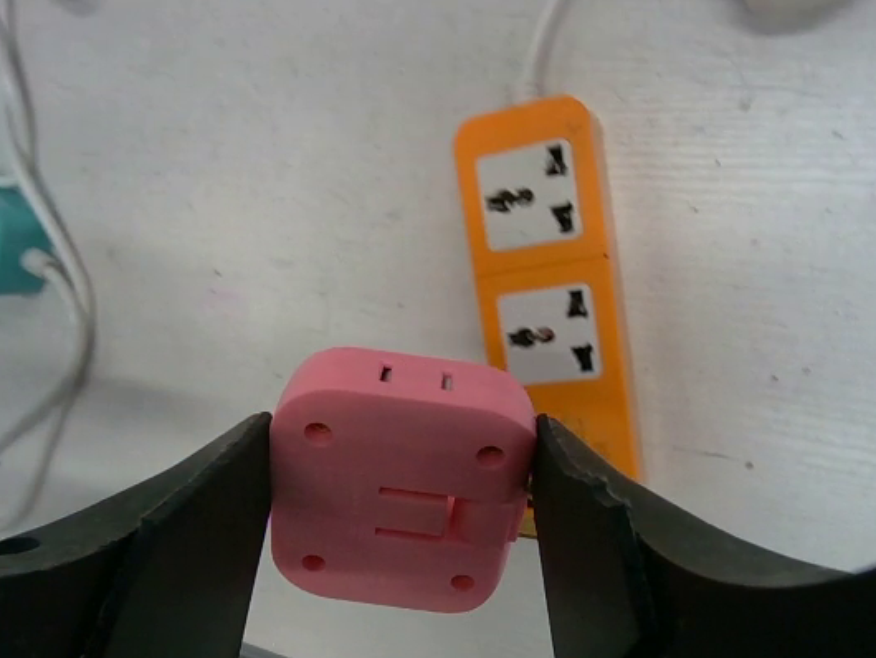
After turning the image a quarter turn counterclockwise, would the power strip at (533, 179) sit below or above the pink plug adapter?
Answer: Above
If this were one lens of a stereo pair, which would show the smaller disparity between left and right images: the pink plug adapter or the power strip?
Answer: The power strip
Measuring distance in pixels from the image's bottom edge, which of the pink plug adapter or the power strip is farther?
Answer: The power strip
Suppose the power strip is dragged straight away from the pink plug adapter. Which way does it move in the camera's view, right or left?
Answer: Right
